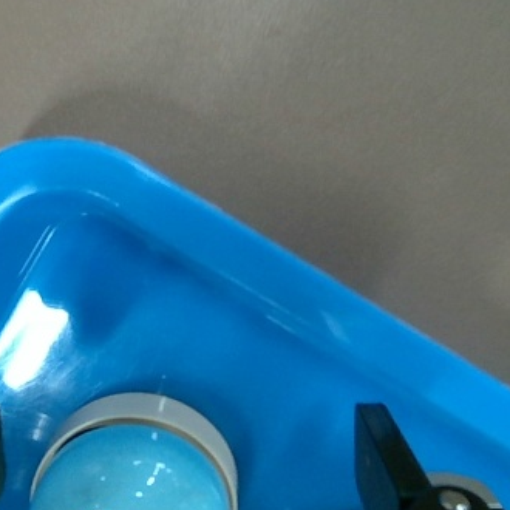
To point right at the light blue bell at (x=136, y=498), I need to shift 1.2 centimeters left and 2.3 centimeters down.
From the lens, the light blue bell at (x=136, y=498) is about 16.5 centimeters away.
